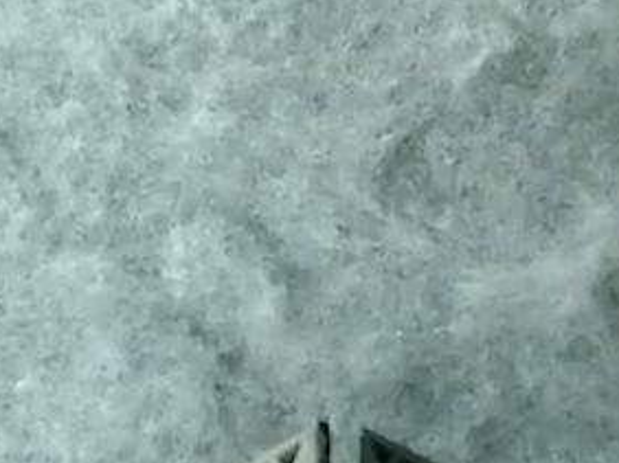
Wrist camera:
### the depth at the surface at (363, 442)?
About 12.6 centimeters

### Judging from the image, how far is the surface at (49, 36) from the surface at (613, 328)?
About 9.7 centimeters

### How far from the camera would you say the surface at (262, 428) is?
About 14.2 centimeters

### What is the distance between the camera and the surface at (479, 382)?
About 14.1 centimeters

### Next, the distance between the surface at (53, 95) and the surface at (396, 23).
About 5.4 centimeters

### From this vantage point, how far off is the surface at (49, 36)?
About 16.5 centimeters

